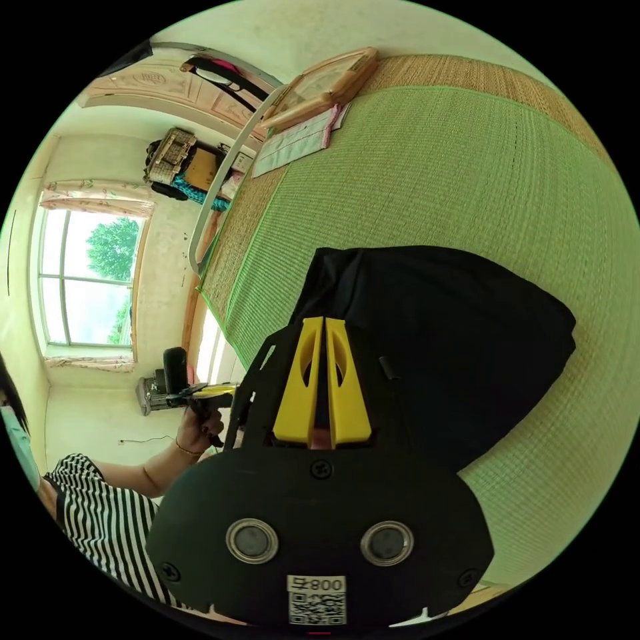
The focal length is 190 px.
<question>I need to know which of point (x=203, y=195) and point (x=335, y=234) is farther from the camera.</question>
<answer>Point (x=203, y=195).</answer>
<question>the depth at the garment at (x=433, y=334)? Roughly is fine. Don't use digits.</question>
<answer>Twenty-three centimetres.</answer>
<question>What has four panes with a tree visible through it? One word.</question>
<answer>Window</answer>
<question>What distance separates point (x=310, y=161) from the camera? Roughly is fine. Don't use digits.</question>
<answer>Forty centimetres.</answer>
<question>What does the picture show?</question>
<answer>A fisheye view of a gripper with yellow jaws over a dark cloth on a green woven mat, with a person in a striped top and a bright window to the left.</answer>
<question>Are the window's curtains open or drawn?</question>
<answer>Open</answer>
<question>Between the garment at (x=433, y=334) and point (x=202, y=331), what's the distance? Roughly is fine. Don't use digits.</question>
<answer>Three hundred twenty-six centimetres.</answer>
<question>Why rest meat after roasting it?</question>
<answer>Resting lets the juices settle back through the meat, so less runs out when it is cut.</answer>
